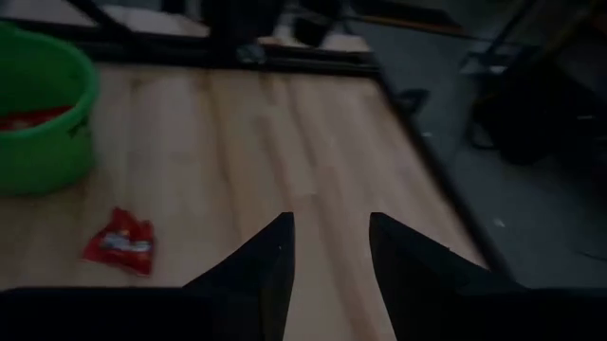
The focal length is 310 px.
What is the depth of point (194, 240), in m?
0.393
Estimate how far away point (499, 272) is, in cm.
49.4
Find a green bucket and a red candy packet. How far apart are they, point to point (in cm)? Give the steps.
Green bucket: at (49, 80), depth ~ 36.7 cm
Red candy packet: at (120, 246), depth ~ 35.2 cm
Gap across the image ~ 21.8 cm
Depth gap = 36.7 - 35.2 = 1.5 cm
Distance = sqrt(gap across the image**2 + depth gap**2) = sqrt(21.8**2 + 1.5**2) = 21.9 cm
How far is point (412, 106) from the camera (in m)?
0.725
